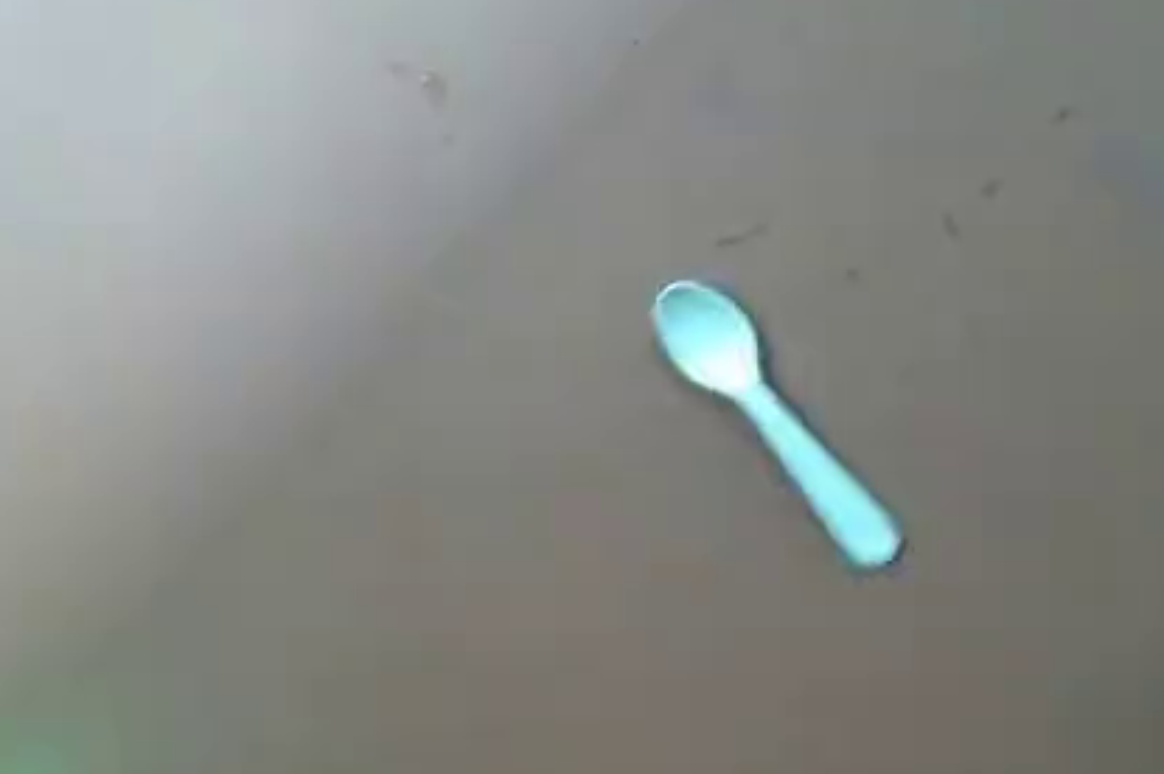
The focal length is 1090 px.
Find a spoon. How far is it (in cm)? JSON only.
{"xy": [708, 337], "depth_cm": 45.7}
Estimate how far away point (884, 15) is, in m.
0.400
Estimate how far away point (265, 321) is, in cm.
48.4
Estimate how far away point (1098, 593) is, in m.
0.476
